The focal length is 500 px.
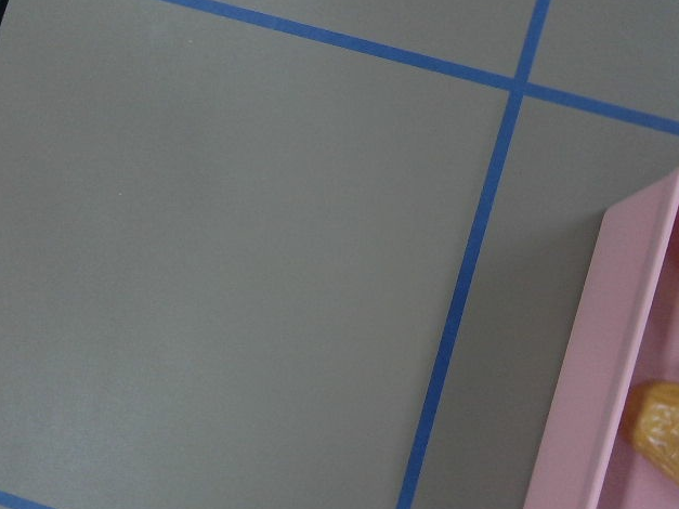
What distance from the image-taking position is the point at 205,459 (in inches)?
14.37

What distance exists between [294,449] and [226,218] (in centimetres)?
17.5

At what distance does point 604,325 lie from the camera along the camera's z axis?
0.30 metres

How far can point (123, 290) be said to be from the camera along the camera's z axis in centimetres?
37.5

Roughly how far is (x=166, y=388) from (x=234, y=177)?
0.535ft

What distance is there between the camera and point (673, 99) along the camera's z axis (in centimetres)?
35.8

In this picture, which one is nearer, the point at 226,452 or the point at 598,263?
the point at 598,263

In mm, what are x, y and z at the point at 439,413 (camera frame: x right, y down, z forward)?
(71, 113, 356)

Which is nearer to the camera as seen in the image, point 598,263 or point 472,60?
point 598,263

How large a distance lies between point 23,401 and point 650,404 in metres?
0.43

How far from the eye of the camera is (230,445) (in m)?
0.36

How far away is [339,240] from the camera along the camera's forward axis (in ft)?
1.20

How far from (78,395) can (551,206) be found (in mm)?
372

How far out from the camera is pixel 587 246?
1.167 ft

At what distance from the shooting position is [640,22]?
36.2cm

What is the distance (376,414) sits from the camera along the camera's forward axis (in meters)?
0.36

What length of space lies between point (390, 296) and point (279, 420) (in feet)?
0.39

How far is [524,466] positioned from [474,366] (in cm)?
7.7

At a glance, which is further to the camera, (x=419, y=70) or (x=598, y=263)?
(x=419, y=70)

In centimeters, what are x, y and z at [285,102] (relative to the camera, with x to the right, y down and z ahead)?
(-4.0, -11.3, 37.4)

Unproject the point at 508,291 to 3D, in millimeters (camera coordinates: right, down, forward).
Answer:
(120, 27, 358)
